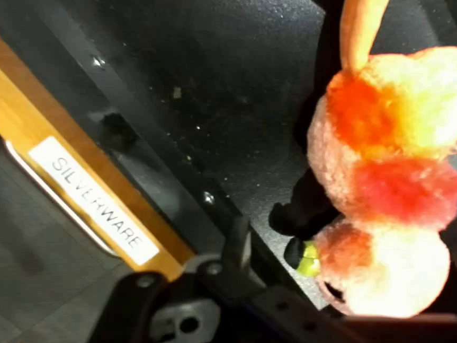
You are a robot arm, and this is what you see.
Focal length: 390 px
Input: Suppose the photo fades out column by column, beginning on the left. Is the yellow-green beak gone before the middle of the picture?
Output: No.
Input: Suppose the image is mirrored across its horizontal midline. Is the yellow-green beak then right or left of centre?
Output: Right.
